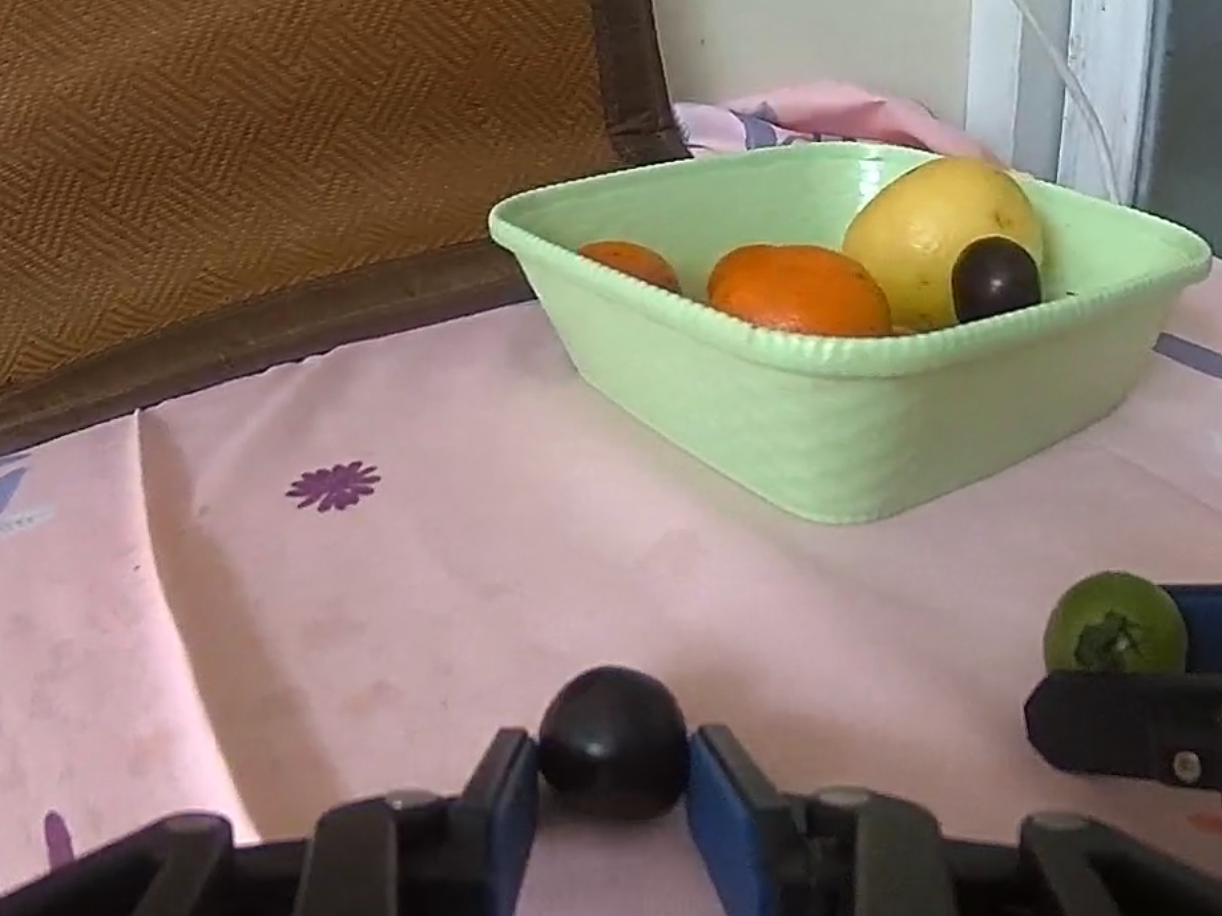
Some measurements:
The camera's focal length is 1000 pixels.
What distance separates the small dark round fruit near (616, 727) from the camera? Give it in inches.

5.8 inches.

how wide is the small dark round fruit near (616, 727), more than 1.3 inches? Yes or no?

No.

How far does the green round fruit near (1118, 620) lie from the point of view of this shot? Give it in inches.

6.3 inches.

